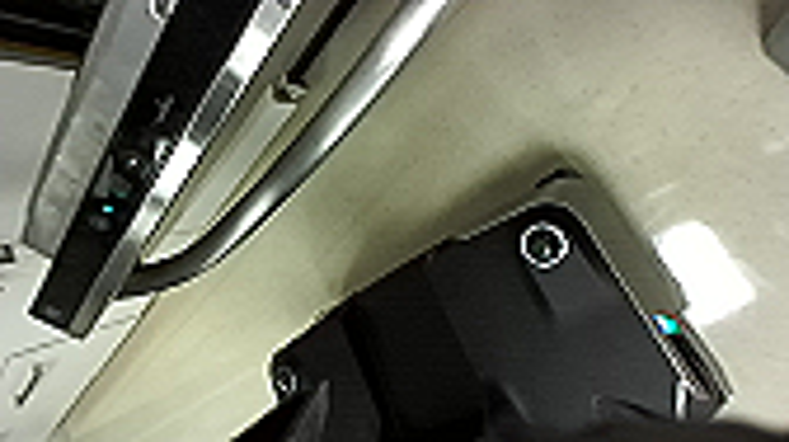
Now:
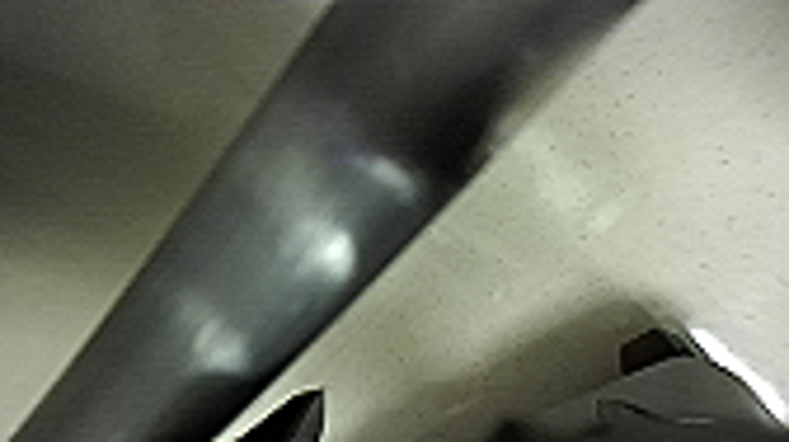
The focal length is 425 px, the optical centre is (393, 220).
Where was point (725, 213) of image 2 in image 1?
[632, 82]
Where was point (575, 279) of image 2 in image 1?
[517, 138]
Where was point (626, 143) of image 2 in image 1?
[565, 24]
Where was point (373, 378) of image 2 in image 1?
[367, 221]
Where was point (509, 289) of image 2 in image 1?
[469, 148]
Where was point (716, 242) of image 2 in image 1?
[622, 105]
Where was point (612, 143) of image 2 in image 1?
[554, 24]
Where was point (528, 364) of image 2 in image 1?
[479, 204]
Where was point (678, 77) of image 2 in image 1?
out of view
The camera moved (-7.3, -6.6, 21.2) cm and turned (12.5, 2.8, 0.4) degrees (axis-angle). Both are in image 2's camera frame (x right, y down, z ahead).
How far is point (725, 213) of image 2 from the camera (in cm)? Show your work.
In image 1: (632, 82)
Lens distortion: small
With the camera's turn undone = (632, 82) rotated by (-12.5, -2.8, -0.4) degrees = (595, 180)
Shift in x = 595 − 725 = -130 px
Pixels from centre = 595 − 393 = 202 px
Depth = (focal length × move right − pixels from centre × move ahead) ÷ shift = (425 × (-7.3) − 202 × 21.2) ÷ (-130) = (-3102.5 − 4282.4) ÷ (-130) = -7384.9 ÷ (-130) = 56.8 cm
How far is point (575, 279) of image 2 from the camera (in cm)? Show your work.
In image 1: (517, 138)
Lens distortion: small
With the camera's turn undone = (517, 138) rotated by (-12.5, -2.8, -0.4) degrees = (492, 231)
Shift in x = 492 − 575 = -83 px
Pixels from centre = 492 − 393 = 99 px
Depth = (focal length × move right − pixels from centre × move ahead) ÷ shift = (425 × (-7.3) − 99 × 21.2) ÷ (-83) = (-3102.5 − 2098.8) ÷ (-83) = -5201.3 ÷ (-83) = 62.7 cm
